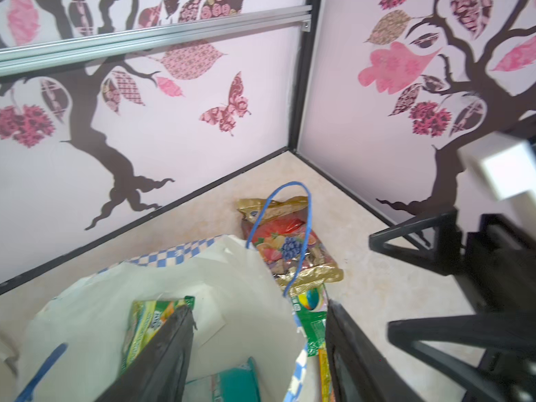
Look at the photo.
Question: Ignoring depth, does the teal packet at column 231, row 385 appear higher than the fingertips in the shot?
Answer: no

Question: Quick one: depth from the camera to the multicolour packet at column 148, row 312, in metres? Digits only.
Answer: 0.393

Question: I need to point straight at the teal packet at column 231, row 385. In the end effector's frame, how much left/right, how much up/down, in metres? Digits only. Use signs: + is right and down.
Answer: -0.042, 0.376

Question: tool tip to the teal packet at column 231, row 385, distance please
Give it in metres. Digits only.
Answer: 0.406

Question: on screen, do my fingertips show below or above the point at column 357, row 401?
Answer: above

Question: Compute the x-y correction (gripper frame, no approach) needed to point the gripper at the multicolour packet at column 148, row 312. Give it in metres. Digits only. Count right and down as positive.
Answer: -0.183, 0.268

